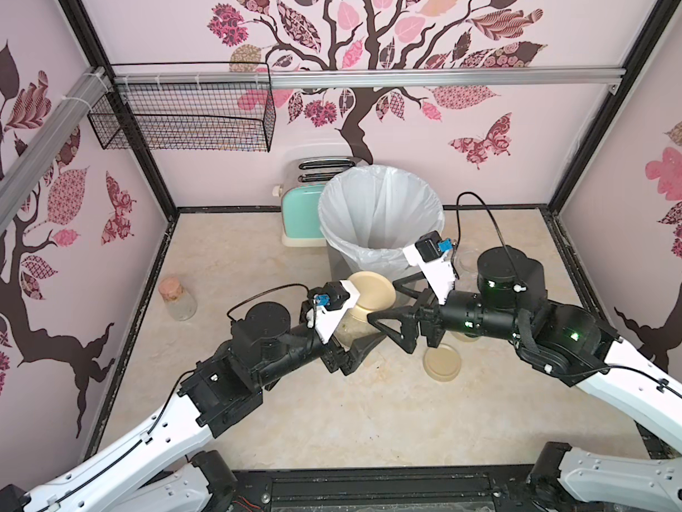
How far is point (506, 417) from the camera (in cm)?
85.5
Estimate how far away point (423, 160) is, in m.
1.177
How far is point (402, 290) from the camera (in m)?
0.652
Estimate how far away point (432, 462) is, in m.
0.799
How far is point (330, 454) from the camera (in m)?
0.804
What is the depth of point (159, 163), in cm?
114.3
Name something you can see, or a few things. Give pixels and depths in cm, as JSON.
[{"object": "small jar pink lid", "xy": [179, 301], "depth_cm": 93.8}, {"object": "mint green toaster", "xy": [301, 198], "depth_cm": 102.5}]
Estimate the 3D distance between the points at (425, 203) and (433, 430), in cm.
47.9
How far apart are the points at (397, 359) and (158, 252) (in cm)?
76.6
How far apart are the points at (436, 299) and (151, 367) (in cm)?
72.1
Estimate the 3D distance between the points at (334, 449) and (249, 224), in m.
0.678
